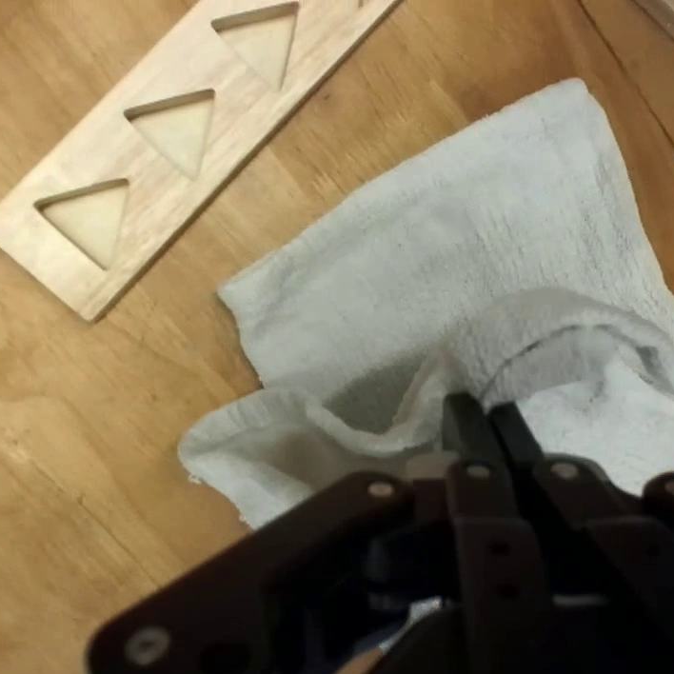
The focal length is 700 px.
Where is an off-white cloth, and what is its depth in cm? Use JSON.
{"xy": [468, 282], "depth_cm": 30.5}
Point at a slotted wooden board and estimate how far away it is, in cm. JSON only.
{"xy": [202, 101], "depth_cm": 27.7}
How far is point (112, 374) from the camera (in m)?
0.282
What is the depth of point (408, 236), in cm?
30.0
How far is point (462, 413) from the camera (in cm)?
15.6
